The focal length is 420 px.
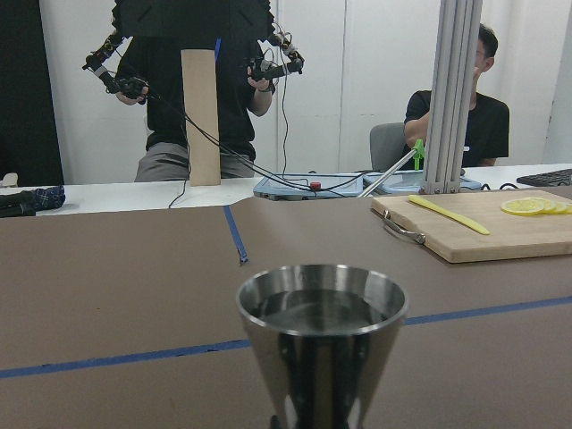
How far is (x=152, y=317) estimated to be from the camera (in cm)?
36.6

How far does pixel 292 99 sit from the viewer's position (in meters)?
2.56

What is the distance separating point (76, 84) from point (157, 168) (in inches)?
47.12

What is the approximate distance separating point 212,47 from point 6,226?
0.79 metres

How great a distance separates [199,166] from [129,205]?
0.27 metres

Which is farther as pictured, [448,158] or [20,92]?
[20,92]

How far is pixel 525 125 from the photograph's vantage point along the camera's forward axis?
2.40 m

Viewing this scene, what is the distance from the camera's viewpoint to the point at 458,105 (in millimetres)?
704

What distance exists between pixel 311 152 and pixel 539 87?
1342mm

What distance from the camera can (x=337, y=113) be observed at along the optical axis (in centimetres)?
265.6

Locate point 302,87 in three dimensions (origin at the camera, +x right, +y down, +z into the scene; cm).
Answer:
(9.8, -79.8, 255.6)

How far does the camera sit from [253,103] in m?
1.64

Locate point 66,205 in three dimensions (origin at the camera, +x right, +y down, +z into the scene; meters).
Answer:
(-0.568, -0.030, 1.073)

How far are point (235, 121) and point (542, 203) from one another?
3.902ft

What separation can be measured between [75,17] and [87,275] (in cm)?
220.4

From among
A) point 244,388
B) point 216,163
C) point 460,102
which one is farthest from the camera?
point 216,163

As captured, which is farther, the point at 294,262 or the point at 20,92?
the point at 20,92

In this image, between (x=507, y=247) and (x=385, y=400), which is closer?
(x=385, y=400)

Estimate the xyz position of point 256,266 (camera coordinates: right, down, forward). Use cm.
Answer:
(-3.5, 5.7, 47.0)

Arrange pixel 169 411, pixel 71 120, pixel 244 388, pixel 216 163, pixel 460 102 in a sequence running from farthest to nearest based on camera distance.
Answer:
1. pixel 71 120
2. pixel 216 163
3. pixel 460 102
4. pixel 244 388
5. pixel 169 411

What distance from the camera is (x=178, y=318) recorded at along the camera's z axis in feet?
1.20

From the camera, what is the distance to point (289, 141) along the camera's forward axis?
2634mm

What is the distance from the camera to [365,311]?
109 millimetres
